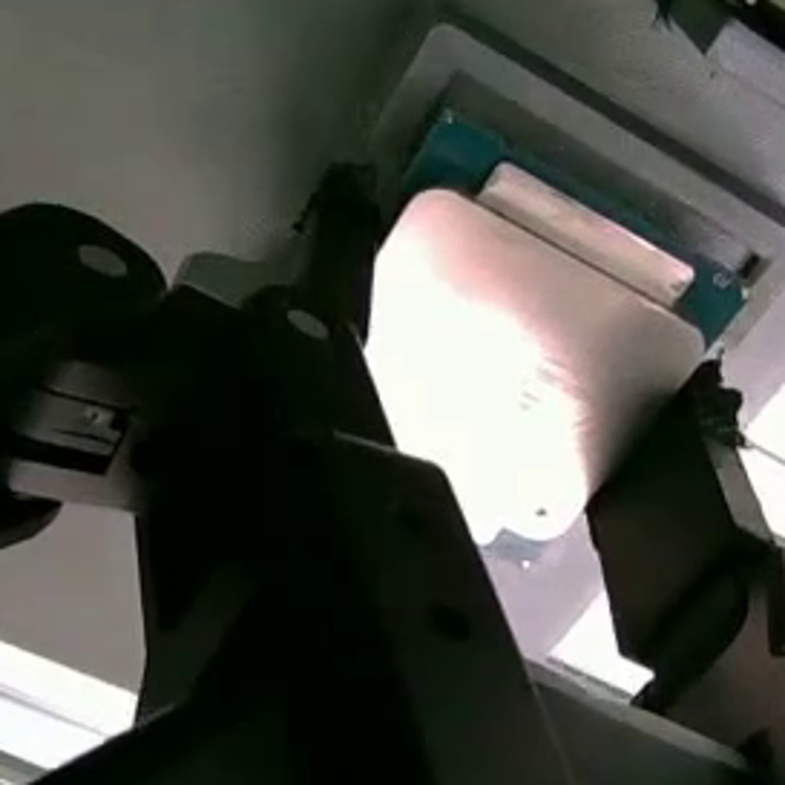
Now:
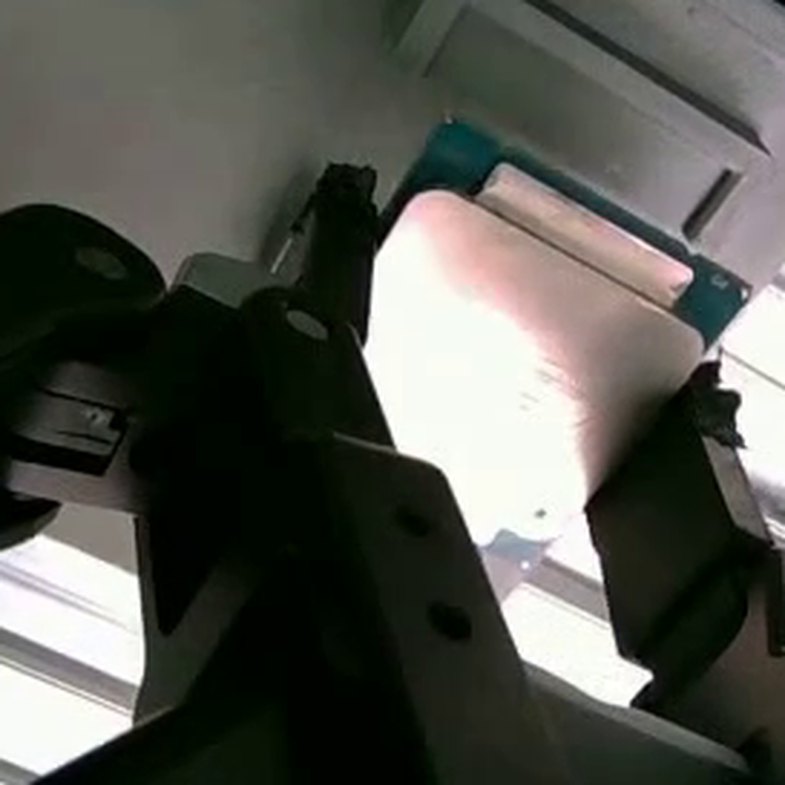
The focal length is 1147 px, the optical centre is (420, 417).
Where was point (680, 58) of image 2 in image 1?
[700, 128]
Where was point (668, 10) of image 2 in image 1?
[686, 74]
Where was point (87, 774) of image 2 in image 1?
on the gripper
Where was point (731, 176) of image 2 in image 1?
[759, 262]
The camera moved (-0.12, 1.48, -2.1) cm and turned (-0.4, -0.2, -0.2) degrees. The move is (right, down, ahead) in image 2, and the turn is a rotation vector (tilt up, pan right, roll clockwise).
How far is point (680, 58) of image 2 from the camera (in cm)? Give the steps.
Match in image 1: (700, 128)
Lens distortion: small
Without the rotation = (700, 128) rotated by (0.4, 0.2, 0.2) degrees = (706, 120)
Parallax in y = 120 - 58 = 62 px
Pixels from centre = 120 - 417 = -297 px
Depth = (focal length * move down - pixels from centre * move ahead) / parallax = (1147 * 1.48 - (-297) * (-2.1)) / 62 = (1697.56 - 623.7) / 62 = 1073.86 / 62 = 17.3 cm
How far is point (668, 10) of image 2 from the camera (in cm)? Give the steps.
Match in image 1: (686, 74)
Lens distortion: small
Without the rotation = (686, 74) rotated by (0.4, 0.2, 0.2) degrees = (692, 66)
Parallax in y = 66 - 10 = 56 px
Pixels from centre = 66 - 417 = -351 px
Depth = (focal length * move down - pixels from centre * move ahead) / parallax = (1147 * 1.48 - (-351) * (-2.1)) / 56 = (1697.56 - 737.1) / 56 = 960.46 / 56 = 17.2 cm
